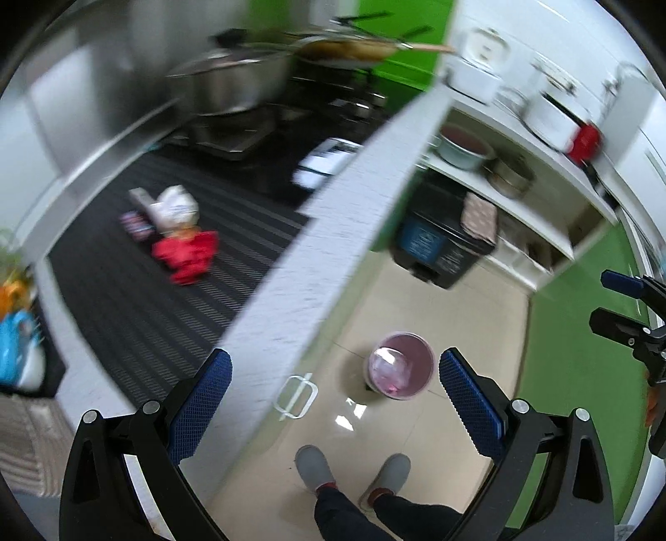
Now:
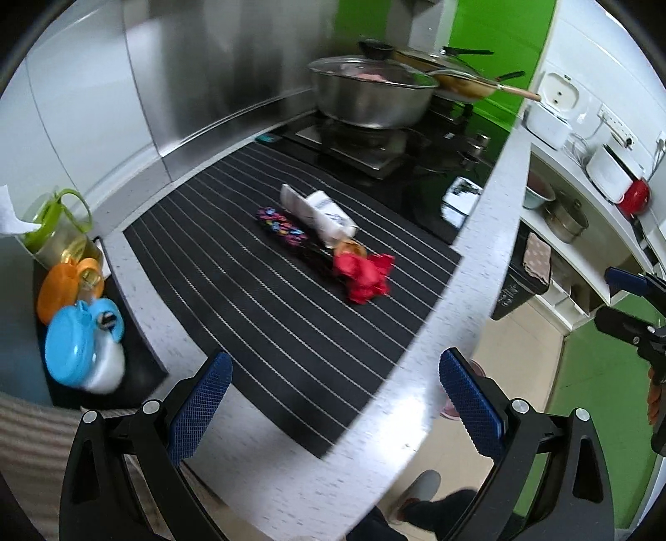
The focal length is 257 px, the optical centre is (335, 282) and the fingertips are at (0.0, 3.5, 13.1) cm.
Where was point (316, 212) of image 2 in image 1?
[149, 207]
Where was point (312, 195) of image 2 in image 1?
[165, 192]
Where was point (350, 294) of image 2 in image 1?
[173, 277]
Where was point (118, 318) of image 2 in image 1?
[37, 328]
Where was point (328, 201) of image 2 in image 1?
[179, 194]
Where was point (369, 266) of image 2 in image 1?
[184, 246]
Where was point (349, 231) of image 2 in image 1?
[180, 217]
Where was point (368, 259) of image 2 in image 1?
[187, 240]
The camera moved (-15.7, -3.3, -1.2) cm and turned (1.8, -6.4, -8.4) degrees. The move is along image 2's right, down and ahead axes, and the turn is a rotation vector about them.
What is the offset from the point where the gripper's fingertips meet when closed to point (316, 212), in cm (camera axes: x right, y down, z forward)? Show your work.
Match in image 1: (149, 207)
Lens distortion: too large to triangulate
Depth ~ 27.8 cm
Right of the camera ~ -2.1 cm
Down from the camera ~ -7.8 cm
Offset = (right, down, depth) - fingertips = (-2.1, -7.8, 27.8) - (0.0, 3.5, 13.1) = (-2.1, -11.3, 14.7) cm
Between the fingers? no
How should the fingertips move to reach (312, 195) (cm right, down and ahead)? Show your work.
Match in image 1: (165, 192)
Lens distortion: too large to triangulate
Depth ~ 33.7 cm
Right of the camera ~ -3.2 cm
Down from the camera ~ -11.9 cm
Offset = (right, down, depth) - fingertips = (-3.2, -11.9, 33.7) - (0.0, 3.5, 13.1) = (-3.2, -15.4, 20.6) cm
Between the fingers? no
